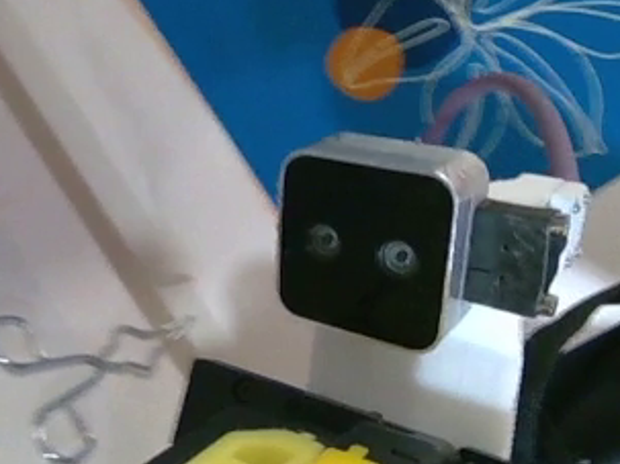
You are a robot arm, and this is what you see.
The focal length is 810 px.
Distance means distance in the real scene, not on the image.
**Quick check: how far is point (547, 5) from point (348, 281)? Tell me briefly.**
Looks like 53.1 centimetres.

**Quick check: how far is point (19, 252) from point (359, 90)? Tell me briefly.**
Looks like 30.9 centimetres.

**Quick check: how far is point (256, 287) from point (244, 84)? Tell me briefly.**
Looks like 18.1 centimetres.

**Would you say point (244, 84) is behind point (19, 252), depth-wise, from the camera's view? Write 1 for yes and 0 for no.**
1

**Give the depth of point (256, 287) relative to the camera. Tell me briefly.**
72.9 centimetres or so.

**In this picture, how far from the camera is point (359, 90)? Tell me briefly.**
The depth is 68.7 centimetres.

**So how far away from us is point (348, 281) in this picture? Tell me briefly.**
Point (348, 281) sits about 18.5 centimetres away.

